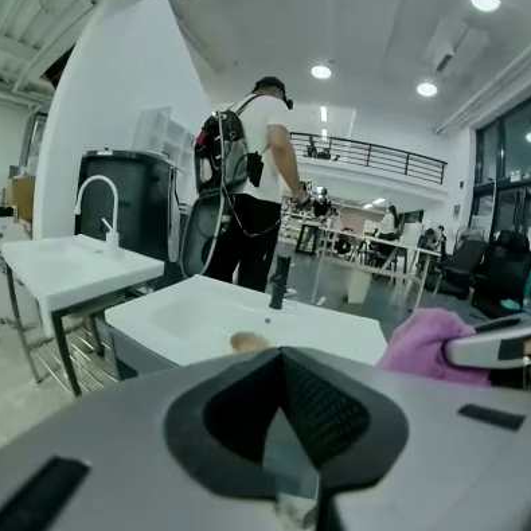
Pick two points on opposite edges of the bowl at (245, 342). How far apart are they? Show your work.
Actual size ~ 8.8 cm
Opposite edges: (230, 342), (268, 342)
Size in the image = 268 - 230 = 38 px
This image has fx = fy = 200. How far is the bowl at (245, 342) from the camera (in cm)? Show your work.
Depth = focal length * actual size / size in the image = 200 * 8.8 / 38 = 46.3 cm
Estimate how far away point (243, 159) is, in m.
0.934
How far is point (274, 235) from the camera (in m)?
1.076
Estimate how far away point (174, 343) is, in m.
0.355
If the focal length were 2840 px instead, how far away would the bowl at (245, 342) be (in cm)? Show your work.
Depth = focal length * actual size / size in the image = 2840 * 8.8 / 38 = 657.7 cm
